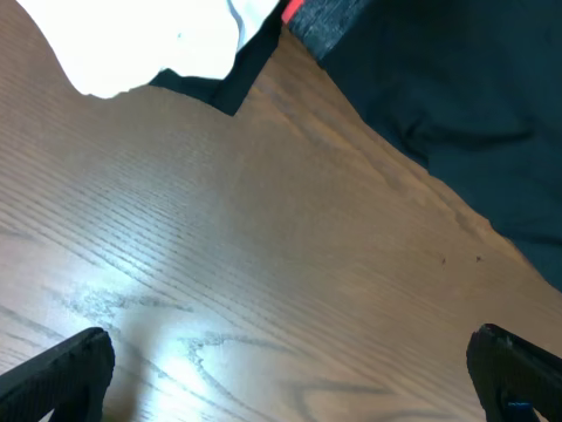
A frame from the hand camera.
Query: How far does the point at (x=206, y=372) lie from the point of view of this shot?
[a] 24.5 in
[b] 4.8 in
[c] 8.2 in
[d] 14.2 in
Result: [d] 14.2 in
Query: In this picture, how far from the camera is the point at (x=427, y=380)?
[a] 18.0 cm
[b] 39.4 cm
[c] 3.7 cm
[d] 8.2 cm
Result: [b] 39.4 cm
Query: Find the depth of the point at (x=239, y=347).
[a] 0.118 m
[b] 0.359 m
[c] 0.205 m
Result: [b] 0.359 m
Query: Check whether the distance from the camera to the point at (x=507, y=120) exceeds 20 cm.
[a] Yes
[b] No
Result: [a] Yes
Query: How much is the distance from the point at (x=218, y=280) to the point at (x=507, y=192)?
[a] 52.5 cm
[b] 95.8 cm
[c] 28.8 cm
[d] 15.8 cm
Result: [c] 28.8 cm
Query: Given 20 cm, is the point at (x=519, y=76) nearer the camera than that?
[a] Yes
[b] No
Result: [b] No
